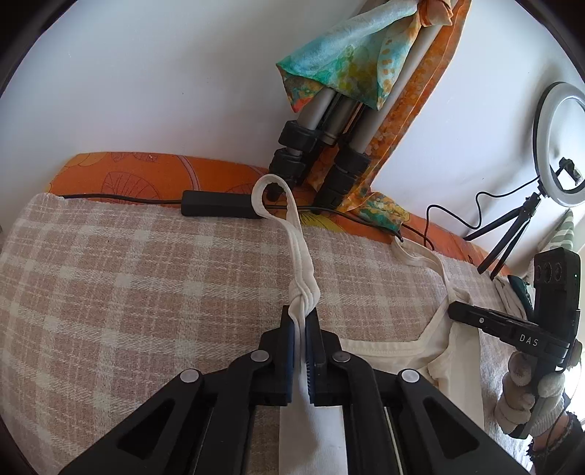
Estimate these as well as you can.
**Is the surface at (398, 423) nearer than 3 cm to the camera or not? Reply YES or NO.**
NO

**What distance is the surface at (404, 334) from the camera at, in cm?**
About 16.2 cm

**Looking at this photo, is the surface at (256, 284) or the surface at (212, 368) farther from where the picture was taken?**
The surface at (256, 284)

